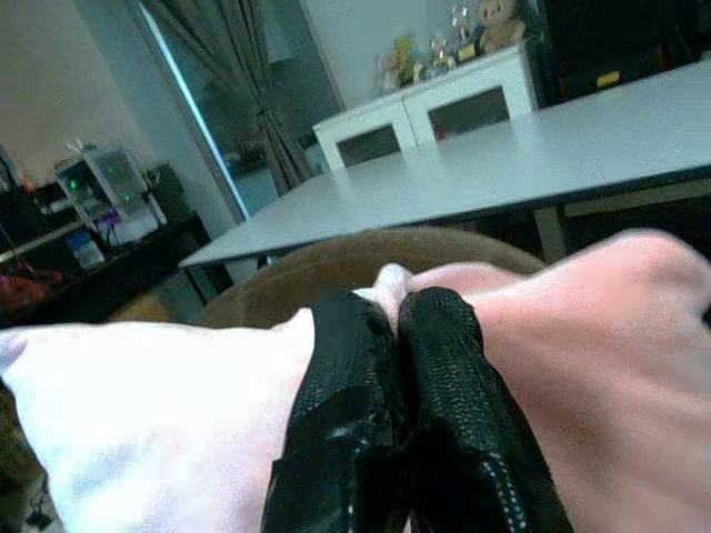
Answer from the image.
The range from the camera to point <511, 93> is 121 cm.
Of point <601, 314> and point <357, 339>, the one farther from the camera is point <601, 314>.
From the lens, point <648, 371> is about 11 cm away.
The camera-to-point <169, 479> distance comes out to 12 cm.
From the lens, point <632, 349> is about 11 cm away.
